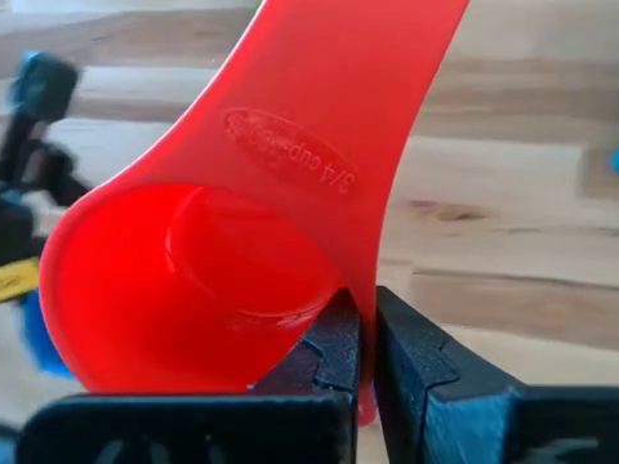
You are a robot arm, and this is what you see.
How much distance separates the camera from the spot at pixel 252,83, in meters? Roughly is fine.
0.08 meters
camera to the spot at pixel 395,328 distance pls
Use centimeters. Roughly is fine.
8 centimeters
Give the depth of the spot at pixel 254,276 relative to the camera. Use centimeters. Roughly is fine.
13 centimeters
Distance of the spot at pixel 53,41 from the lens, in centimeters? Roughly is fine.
37 centimeters
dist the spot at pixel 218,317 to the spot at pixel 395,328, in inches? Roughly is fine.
3 inches
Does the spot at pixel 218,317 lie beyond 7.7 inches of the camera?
no
